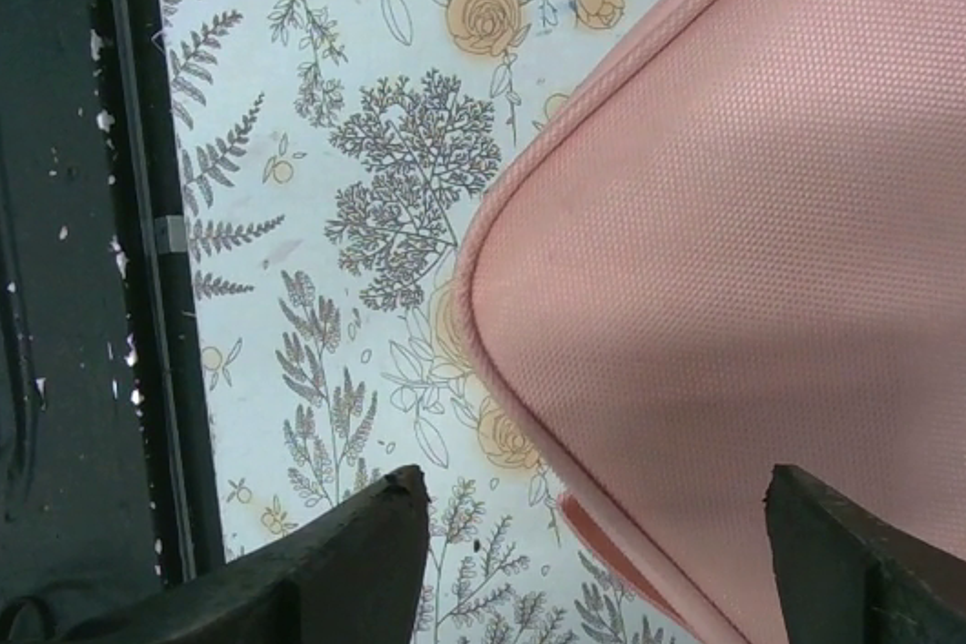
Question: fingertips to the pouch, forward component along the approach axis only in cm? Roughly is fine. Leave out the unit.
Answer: 6

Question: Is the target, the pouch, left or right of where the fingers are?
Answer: right

